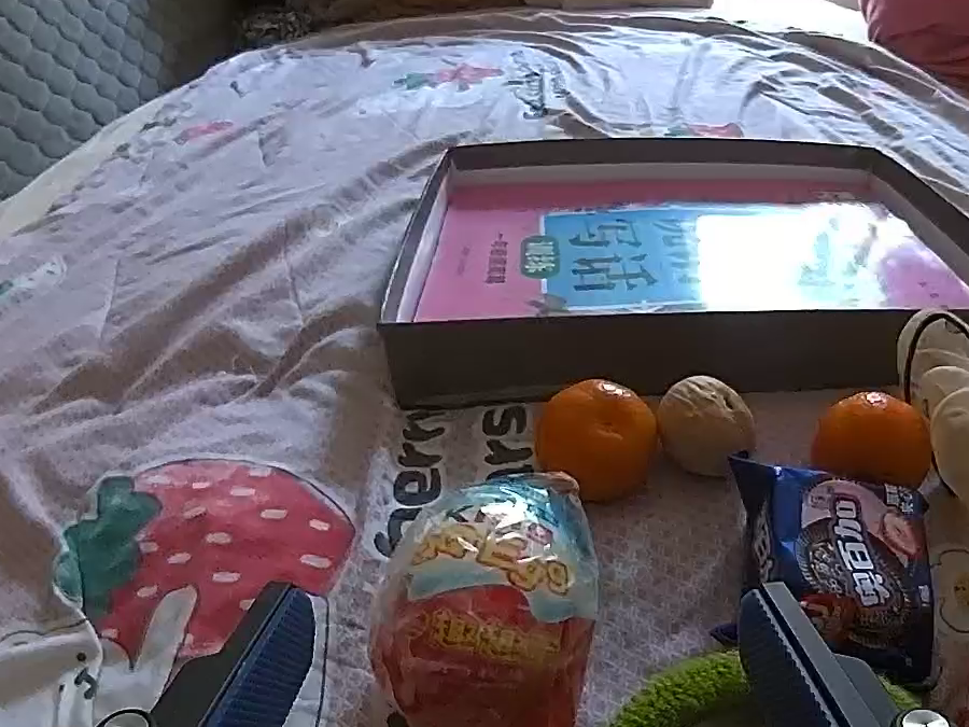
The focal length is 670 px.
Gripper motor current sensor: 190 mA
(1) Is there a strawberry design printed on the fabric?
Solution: Yes, a strawberry design is printed on the fabric.
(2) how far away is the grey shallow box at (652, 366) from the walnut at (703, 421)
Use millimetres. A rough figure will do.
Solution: 50
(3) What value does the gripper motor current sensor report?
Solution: The gripper motor current sensor reports 190 mA.
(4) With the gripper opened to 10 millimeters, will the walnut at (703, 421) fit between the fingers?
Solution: No
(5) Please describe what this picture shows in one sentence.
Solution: The picture shows two gripper jaws above a strawberry-patterned cloth on which lie a shallow dark box holding a pink and blue printed item, two orange fruits, a walnut, a blue snack packet, a wrapped red item and other objects.
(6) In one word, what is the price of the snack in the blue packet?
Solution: Unknown
